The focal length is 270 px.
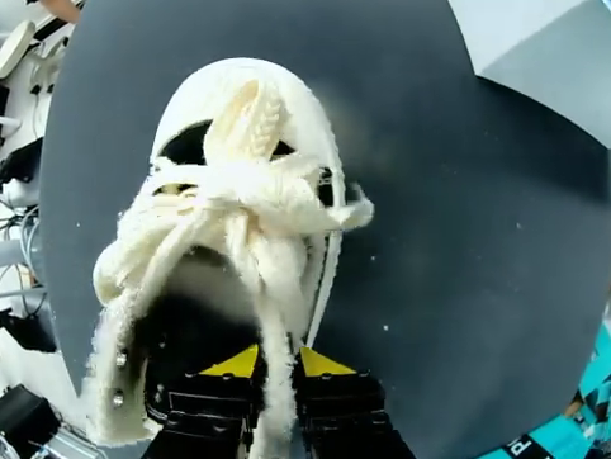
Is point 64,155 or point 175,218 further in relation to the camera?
point 64,155

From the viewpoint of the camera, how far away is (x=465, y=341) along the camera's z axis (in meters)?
0.17

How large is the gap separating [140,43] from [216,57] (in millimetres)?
75

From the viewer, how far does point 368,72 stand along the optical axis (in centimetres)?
15.1

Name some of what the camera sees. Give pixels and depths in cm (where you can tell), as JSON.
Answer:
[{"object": "shoe", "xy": [240, 194], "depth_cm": 8.2}, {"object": "pale tongue strip", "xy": [278, 413]}]

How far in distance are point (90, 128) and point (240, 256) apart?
0.578 feet

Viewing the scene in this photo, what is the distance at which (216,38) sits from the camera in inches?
5.72

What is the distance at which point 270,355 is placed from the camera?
9.1 cm

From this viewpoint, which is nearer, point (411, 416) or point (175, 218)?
point (175, 218)

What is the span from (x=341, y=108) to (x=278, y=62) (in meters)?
0.05

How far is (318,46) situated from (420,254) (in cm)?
15.0

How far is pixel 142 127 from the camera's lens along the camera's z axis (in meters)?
0.15

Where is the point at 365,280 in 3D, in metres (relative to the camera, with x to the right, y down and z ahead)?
(0.037, 0.031, 0.159)

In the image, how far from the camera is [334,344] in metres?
0.16

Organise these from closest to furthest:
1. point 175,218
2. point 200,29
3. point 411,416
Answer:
point 175,218, point 200,29, point 411,416

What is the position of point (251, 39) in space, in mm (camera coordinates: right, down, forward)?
(-33, -130, 147)

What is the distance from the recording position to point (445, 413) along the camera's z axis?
0.556 feet

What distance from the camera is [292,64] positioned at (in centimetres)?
14.9
